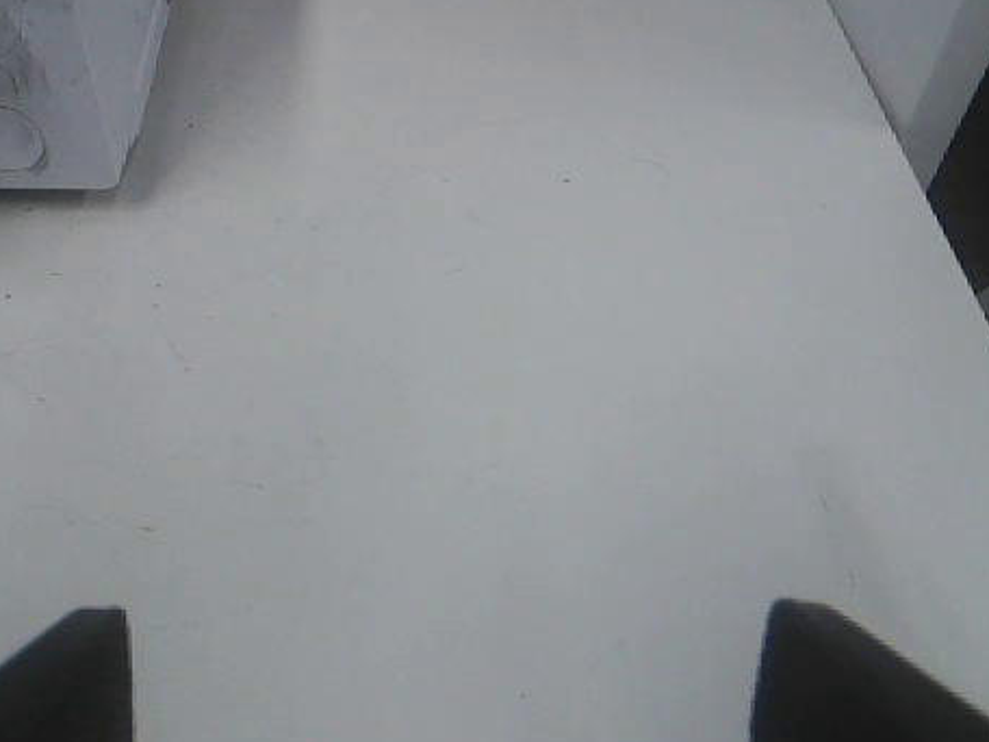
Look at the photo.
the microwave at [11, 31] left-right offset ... left 16.8 cm
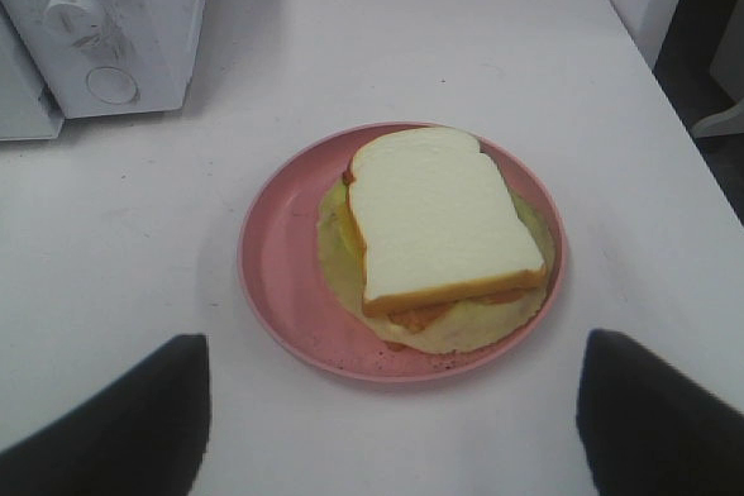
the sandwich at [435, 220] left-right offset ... right 3.1 cm
